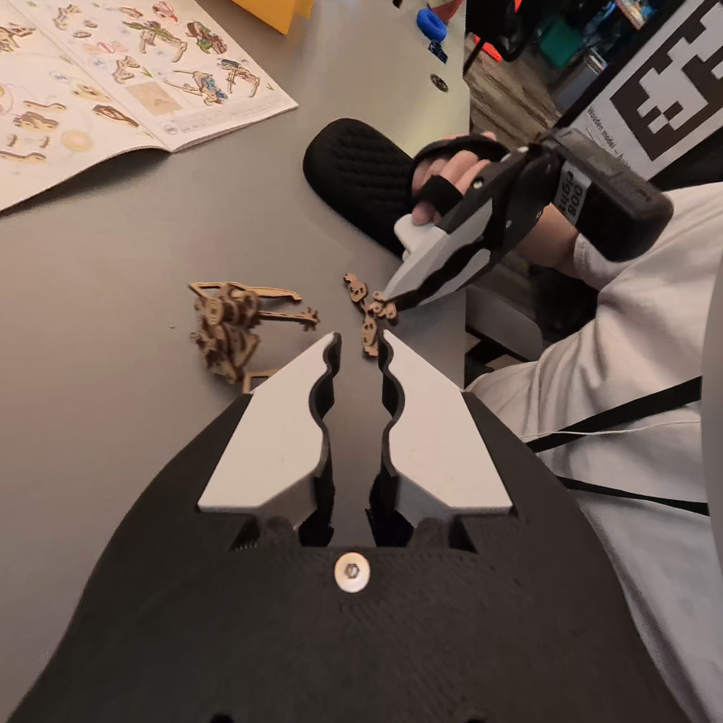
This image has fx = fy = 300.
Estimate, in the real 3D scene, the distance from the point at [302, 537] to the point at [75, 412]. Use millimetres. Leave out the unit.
139
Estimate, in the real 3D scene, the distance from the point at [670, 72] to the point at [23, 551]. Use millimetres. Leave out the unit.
877
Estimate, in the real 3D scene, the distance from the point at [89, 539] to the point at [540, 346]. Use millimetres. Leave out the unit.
634
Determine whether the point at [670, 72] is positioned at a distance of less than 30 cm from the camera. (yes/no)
No
